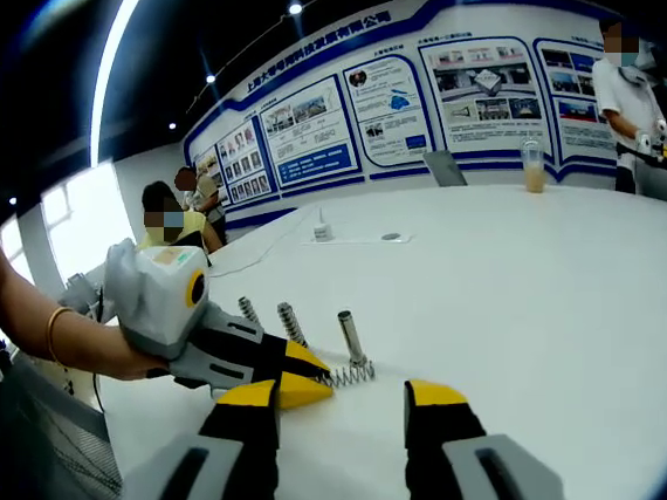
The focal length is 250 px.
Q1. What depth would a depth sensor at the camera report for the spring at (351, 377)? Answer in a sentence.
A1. From the viewpoint of this photo, the spring at (351, 377) is 0.20 m away.

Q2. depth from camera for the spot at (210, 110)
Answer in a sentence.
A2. The estimated depth of the spot at (210, 110) from the camera is 3.19 m.

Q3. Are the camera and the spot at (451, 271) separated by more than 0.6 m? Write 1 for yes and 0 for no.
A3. 0

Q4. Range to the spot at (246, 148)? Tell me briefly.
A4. The depth at the spot at (246, 148) is 3.09 m.

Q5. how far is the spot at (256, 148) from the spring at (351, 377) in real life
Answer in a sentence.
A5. The direct distance between the spring at (351, 377) and the spot at (256, 148) works out to 3.33 m.

